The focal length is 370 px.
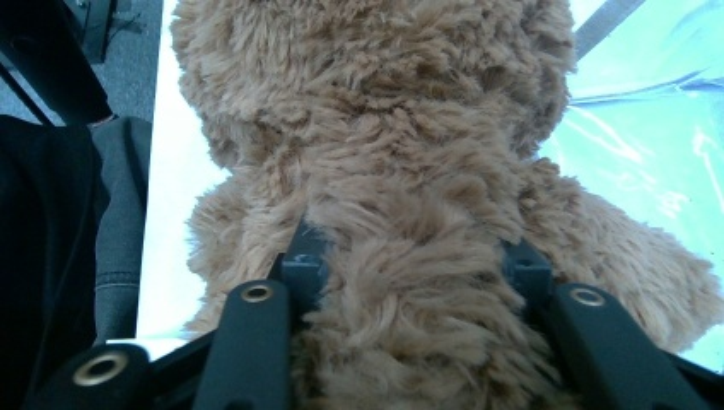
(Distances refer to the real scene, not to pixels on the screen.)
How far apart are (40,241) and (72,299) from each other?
47 millimetres

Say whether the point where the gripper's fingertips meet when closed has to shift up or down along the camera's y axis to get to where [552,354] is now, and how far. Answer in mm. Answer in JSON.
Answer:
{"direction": "down", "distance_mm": 19}

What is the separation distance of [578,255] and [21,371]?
0.968 ft

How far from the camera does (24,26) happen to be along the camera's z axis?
33.3cm

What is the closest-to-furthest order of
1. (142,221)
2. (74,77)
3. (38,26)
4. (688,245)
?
(688,245), (142,221), (38,26), (74,77)

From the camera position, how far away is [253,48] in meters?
0.096

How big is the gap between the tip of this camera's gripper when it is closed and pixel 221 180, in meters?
0.116

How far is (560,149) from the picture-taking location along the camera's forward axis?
0.668ft

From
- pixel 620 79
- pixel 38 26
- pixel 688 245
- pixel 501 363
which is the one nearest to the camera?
pixel 501 363

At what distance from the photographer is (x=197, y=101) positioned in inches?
4.38

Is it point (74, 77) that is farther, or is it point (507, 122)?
point (74, 77)

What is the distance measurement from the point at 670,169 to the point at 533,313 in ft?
0.609

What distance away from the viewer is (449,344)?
68mm

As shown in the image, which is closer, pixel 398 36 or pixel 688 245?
pixel 398 36

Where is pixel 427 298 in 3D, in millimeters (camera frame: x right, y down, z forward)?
(13, 18, 74)

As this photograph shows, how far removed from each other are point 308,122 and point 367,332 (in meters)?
0.053

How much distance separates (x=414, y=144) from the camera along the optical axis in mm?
89

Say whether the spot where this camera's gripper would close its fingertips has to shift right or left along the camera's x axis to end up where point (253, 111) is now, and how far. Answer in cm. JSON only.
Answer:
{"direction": "left", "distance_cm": 3.7}

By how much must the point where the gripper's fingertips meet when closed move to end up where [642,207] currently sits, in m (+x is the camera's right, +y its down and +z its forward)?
(0.137, -0.008, 0.078)

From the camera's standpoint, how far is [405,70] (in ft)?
0.292

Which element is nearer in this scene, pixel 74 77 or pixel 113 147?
pixel 113 147

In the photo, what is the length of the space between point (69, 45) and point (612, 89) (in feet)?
1.564

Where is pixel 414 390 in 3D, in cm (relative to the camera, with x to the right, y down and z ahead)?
(1.0, 3.3, 6.6)

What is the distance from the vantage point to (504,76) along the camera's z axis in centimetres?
9.2

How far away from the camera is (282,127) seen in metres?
0.095

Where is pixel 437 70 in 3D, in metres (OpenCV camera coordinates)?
(0.019, -0.033, 0.089)

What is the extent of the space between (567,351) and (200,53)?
114mm
